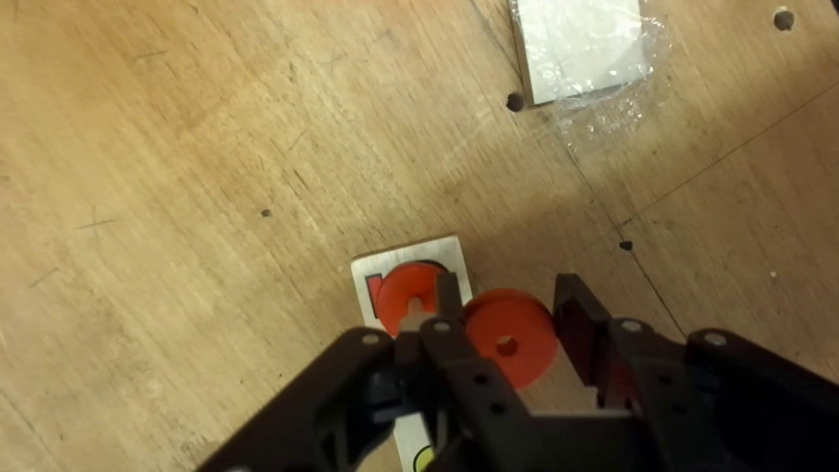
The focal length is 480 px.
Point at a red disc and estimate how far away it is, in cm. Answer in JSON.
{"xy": [508, 316], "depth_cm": 16.0}
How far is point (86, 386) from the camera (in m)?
0.24
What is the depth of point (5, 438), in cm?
24.6
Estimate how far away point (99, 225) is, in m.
0.24
